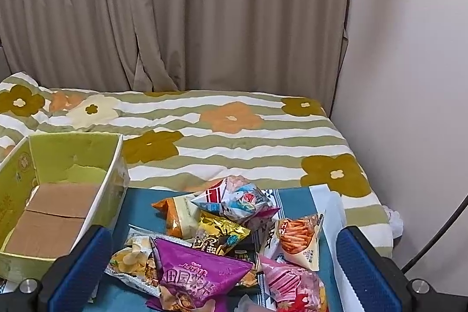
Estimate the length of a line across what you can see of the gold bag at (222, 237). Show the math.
Physical size ≈ 6.6 cm
Opposite edges: (198, 230), (239, 242)
Size in pixels = √((239 − 198)² + (242 − 230)²) = 43 px
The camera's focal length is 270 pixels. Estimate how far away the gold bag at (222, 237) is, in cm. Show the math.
Depth = focal length × physical size ÷ size in pixels = 270 × 6.6 ÷ 43 = 41.4 cm
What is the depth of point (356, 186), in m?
0.788
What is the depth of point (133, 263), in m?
0.340
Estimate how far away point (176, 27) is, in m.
1.298
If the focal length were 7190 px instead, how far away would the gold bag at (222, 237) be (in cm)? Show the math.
Depth = focal length × physical size ÷ size in pixels = 7190 × 6.6 ÷ 43 = 1103.6 cm
